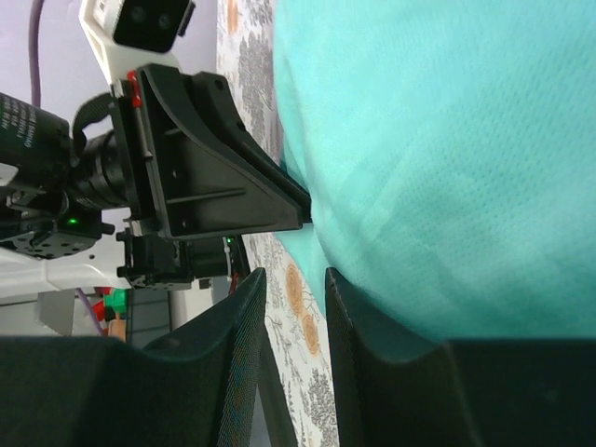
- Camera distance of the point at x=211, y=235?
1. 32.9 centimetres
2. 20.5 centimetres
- 2
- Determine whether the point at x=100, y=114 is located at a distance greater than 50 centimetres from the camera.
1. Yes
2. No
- 2
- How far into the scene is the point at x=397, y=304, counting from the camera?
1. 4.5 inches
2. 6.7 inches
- 1
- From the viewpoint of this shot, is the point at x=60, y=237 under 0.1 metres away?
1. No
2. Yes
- 1
